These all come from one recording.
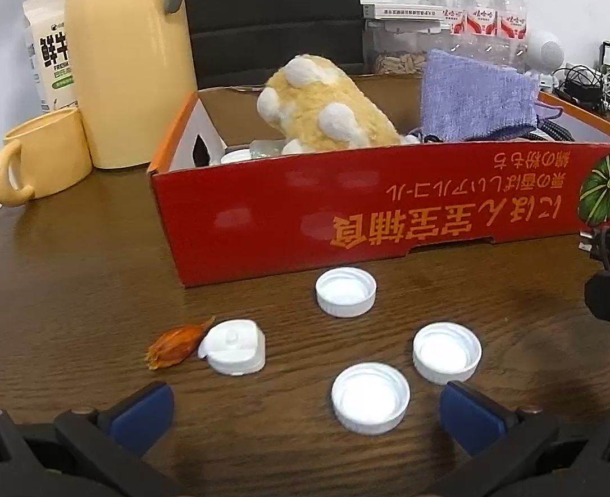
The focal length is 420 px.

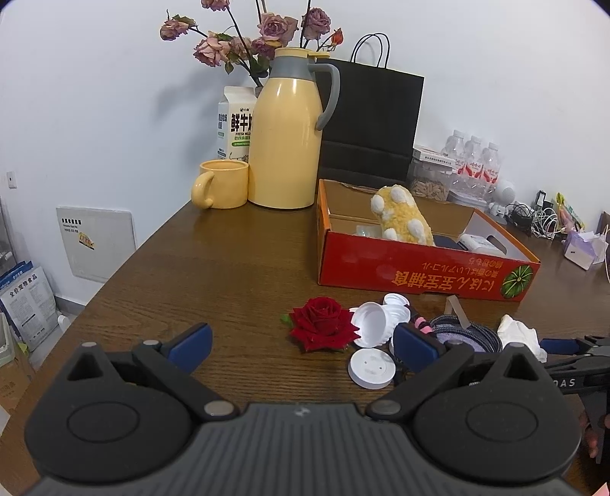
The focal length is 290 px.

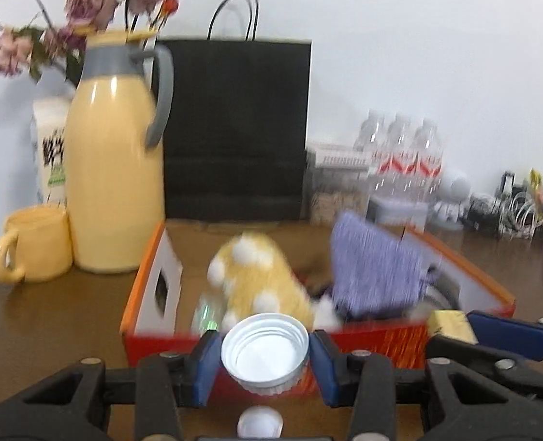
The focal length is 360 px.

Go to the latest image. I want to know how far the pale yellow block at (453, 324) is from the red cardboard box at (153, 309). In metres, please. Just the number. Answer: 0.229
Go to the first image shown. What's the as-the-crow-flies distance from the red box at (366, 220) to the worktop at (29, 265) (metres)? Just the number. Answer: 0.256
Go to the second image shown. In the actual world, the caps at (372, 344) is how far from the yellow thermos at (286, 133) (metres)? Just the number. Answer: 0.386
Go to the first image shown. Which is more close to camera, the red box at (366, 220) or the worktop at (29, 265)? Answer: red box
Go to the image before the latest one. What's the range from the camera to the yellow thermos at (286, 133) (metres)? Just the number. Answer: 0.474
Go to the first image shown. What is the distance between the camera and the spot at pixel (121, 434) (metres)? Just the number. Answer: 0.098
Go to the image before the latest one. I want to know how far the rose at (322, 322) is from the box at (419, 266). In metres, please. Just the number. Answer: 0.150
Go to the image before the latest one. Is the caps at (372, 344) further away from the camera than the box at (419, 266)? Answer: Nope
